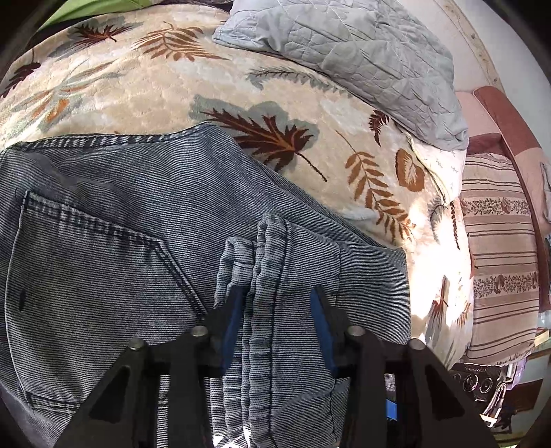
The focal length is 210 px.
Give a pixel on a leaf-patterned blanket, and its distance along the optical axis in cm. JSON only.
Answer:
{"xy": [155, 86], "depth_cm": 14.8}

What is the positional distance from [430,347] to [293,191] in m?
0.315

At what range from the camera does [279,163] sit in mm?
188

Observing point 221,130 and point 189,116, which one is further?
point 189,116

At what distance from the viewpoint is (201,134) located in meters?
0.127

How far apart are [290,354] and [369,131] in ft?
1.168

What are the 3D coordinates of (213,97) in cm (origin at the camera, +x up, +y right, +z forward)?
(14.6, -6.3, 17.9)

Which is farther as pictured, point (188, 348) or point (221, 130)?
point (221, 130)

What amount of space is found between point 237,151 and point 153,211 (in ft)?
0.221

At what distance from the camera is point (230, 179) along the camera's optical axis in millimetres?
131

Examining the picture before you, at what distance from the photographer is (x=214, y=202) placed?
0.125 meters

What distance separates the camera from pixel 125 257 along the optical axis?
92 mm

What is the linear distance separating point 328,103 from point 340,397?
370mm

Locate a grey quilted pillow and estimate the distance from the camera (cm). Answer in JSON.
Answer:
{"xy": [344, 62], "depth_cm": 26.0}

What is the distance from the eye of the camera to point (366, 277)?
0.537ft

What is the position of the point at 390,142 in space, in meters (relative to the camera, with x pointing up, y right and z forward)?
(0.187, 0.227, 0.342)

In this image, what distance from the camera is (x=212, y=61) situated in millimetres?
198

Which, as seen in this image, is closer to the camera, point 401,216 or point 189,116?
point 189,116

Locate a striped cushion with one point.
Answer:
(499, 258)

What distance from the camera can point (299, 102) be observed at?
24.2cm
